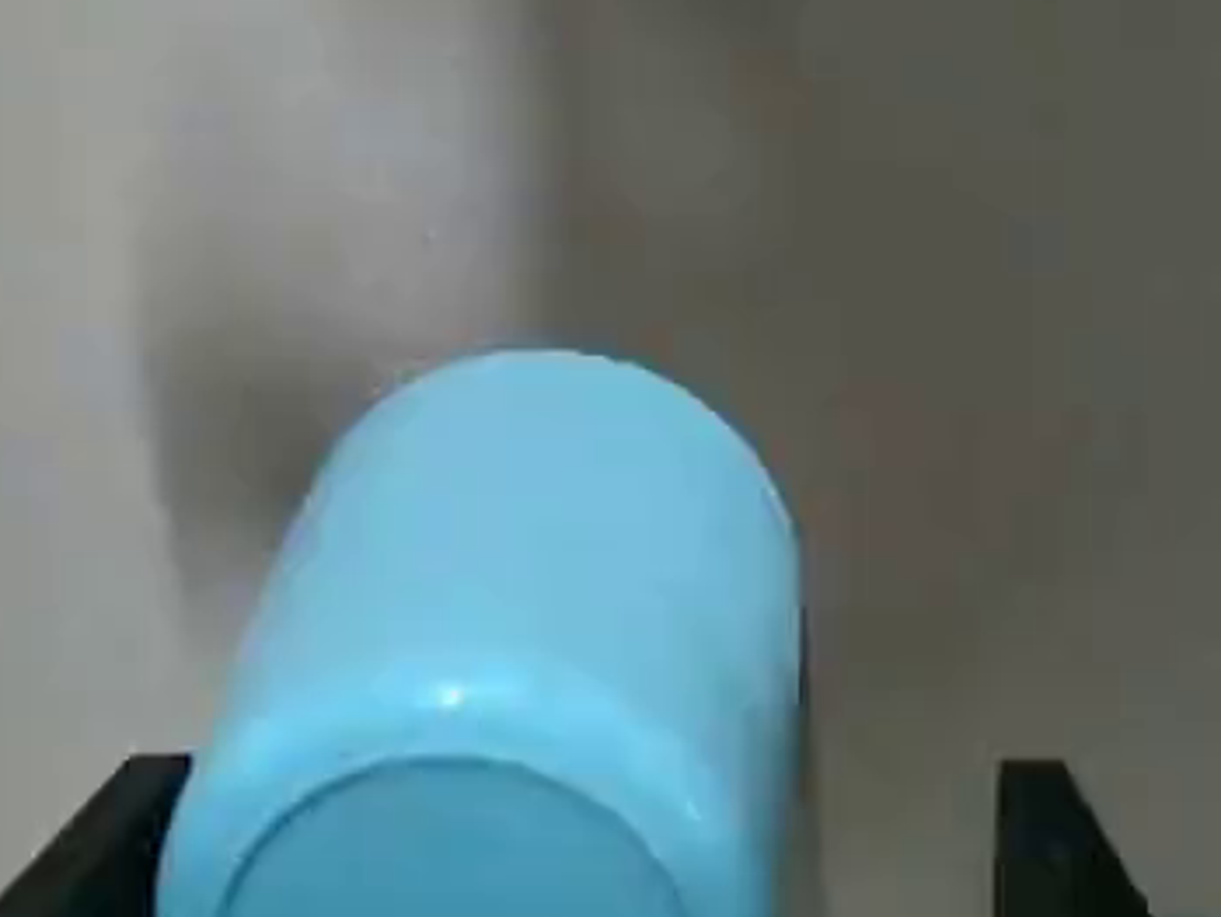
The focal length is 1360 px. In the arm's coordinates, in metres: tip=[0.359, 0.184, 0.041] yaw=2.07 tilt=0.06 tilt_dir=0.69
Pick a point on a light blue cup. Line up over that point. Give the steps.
Light blue cup: at (469, 904)
Going straight down, the gripper lands at: (607, 785)
Offset right in the image ≈ -0.009 m
Offset up in the image ≈ 0.011 m (measured in the arm's xy plane; from this camera angle, the point appears below the landing spot)
Image right, in the arm's axes = (cos(yaw), sin(yaw)) = (cos(2.07), sin(2.07)) = (-0.479, 0.878)
Image up, in the arm's axes = (-sin(yaw), cos(yaw)) = (-0.878, -0.479)
Move = offset right × image right + offset up × image up = -0.009 × (-0.479, 0.878) + 0.011 × (-0.878, -0.479) = (-0.005, -0.013) m
Target = tip + move = (0.359, 0.184) + (-0.005, -0.013) = (0.354, 0.171) m
Distance to move = √((-0.005)² + (-0.013)²) = 0.014 m
Lined up to begin with (within 0.02 m)? 0.014 < 0.02, so yes
